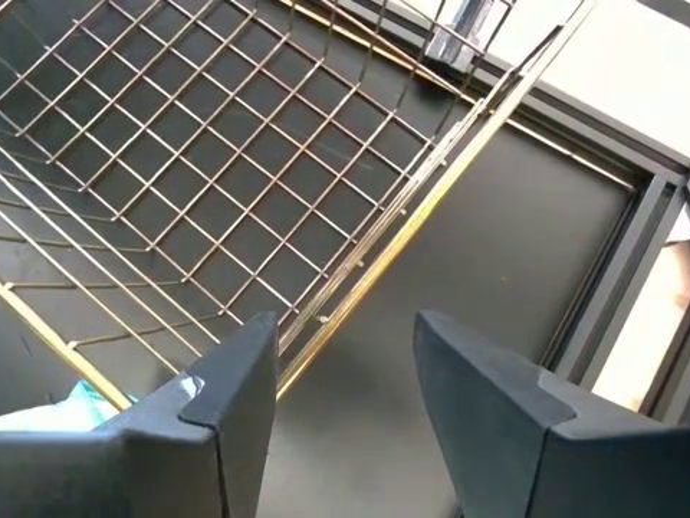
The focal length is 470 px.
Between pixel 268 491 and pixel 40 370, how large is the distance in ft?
0.462

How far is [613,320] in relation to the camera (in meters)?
0.266

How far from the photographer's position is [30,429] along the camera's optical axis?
23.2 centimetres

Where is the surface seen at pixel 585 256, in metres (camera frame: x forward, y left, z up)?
(0.283, -0.141, 0.001)

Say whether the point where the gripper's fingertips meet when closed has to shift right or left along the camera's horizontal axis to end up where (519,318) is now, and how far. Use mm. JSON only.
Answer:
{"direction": "right", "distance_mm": 96}

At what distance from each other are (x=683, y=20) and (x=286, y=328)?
0.324 meters

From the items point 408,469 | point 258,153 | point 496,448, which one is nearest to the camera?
point 496,448

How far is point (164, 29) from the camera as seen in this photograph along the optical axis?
309mm

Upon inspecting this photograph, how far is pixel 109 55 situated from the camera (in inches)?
11.97

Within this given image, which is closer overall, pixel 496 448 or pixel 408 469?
pixel 496 448

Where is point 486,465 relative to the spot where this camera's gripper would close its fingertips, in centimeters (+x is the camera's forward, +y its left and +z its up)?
(-3.3, -1.9, -1.5)

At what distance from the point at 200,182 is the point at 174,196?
0.019 m

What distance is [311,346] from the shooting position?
0.142 metres

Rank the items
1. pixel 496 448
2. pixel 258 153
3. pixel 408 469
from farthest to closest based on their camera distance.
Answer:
pixel 258 153
pixel 408 469
pixel 496 448

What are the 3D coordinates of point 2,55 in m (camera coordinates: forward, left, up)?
(0.301, 0.234, 0.139)

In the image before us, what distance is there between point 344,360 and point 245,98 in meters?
0.179

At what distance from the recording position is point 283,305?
27.4 cm

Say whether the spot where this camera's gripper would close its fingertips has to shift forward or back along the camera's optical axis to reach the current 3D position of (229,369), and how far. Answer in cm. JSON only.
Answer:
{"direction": "back", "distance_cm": 3.7}

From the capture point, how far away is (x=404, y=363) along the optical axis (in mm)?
267

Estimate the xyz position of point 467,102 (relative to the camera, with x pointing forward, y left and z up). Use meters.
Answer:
(0.300, -0.077, 0.099)

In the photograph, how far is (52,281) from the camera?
0.849ft

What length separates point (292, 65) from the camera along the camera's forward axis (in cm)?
30.7

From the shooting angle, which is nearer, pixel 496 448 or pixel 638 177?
pixel 496 448

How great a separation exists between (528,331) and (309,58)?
0.218 meters

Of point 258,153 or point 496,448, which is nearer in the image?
point 496,448

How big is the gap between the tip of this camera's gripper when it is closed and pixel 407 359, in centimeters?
16.5

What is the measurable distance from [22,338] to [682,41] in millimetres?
444
